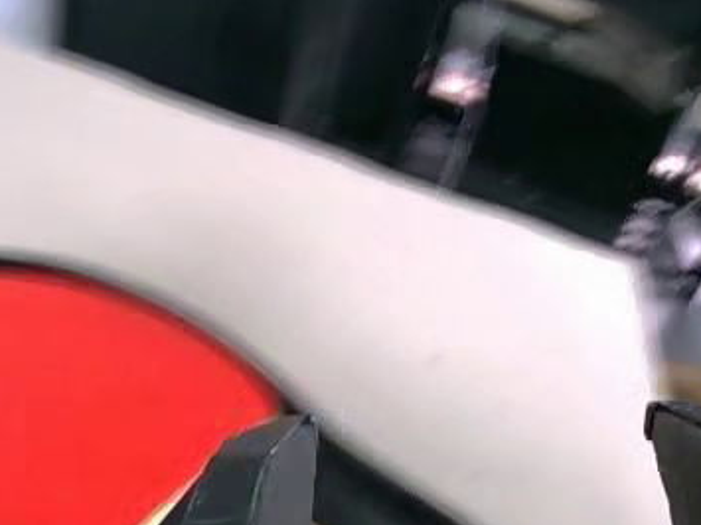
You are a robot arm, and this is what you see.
quick q: point column 441, row 374 farther from cam than point column 674, row 429? (Y/N) -> Y
Which is at a greater distance from the camera, point column 694, row 425 or point column 168, row 330? -> point column 168, row 330
What is the depth value of point column 467, row 518? [centimeters] -> ~26.6 centimetres
How far would I have to move to get from point column 506, row 403 to point column 168, row 330 in a straight line? [centimeters] -> ~14.9 centimetres
What's the camera's distance to point column 482, row 443? [centimeters] -> ~30.9 centimetres
Can you estimate how far point column 441, row 374 is from point column 694, row 425? [centimeters] -> ~25.8 centimetres
